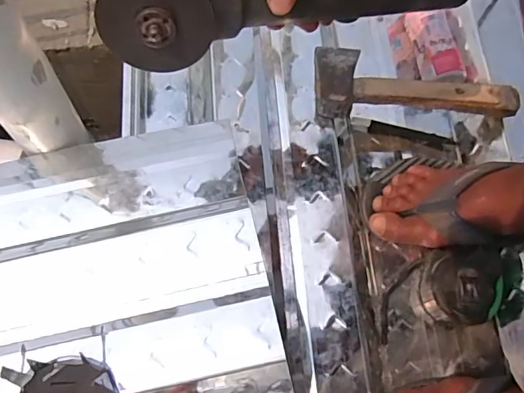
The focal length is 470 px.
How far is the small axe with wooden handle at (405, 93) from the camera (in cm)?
54.6
